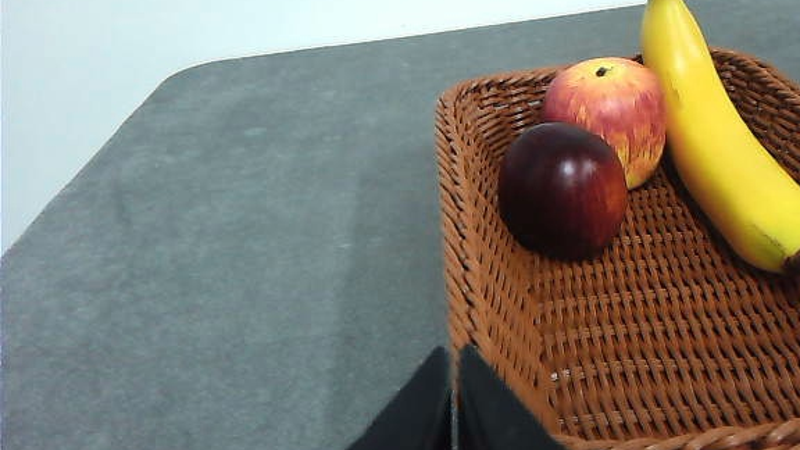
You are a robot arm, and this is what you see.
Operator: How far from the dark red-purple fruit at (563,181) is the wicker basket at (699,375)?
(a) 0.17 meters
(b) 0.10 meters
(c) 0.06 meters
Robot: (b)
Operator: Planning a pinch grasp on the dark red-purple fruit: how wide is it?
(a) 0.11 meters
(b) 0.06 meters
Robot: (b)
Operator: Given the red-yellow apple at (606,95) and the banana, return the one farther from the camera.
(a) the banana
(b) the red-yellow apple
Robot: (b)
